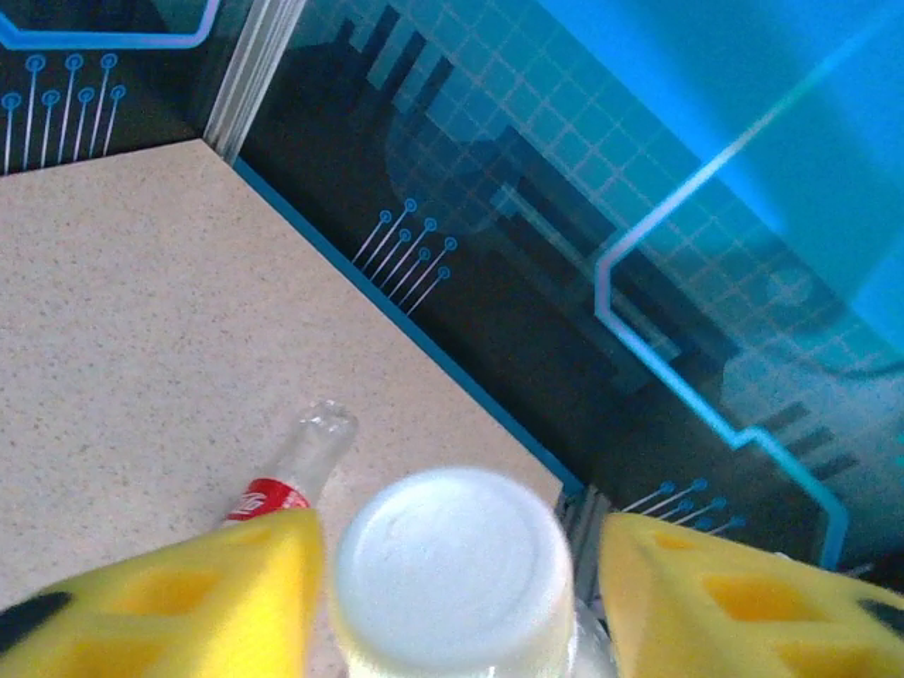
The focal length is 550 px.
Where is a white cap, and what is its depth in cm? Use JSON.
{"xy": [454, 564], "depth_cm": 8.2}
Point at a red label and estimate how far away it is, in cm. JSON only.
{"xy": [269, 495], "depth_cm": 45.2}
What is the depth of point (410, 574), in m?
0.082
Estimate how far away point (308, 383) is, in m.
0.620
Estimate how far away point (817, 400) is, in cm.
62.6
